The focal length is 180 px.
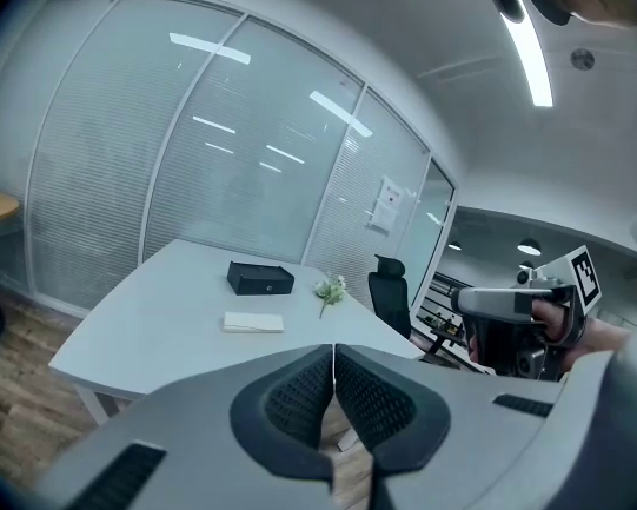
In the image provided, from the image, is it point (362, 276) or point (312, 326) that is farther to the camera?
point (362, 276)

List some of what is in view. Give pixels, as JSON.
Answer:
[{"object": "glasses case", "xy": [260, 279]}]

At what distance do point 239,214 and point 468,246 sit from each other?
539.9 cm

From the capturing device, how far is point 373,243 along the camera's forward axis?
174.7cm

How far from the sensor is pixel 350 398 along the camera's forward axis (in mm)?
83

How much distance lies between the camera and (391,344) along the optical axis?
0.604 meters

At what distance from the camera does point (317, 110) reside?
1.142 meters

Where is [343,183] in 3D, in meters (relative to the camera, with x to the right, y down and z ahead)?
(0.198, -0.599, 1.415)

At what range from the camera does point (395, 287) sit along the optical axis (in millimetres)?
1364

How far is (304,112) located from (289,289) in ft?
4.051

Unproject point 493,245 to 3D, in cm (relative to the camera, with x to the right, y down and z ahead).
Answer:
(446.7, -27.5, 335.2)

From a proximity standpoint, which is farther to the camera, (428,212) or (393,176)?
(428,212)

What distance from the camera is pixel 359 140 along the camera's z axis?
136.9 cm

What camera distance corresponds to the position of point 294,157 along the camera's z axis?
1.187 meters

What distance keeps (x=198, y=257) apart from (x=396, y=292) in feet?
4.554

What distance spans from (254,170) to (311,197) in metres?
0.448

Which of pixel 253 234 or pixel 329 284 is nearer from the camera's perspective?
pixel 329 284

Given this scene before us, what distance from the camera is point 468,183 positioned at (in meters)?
2.276
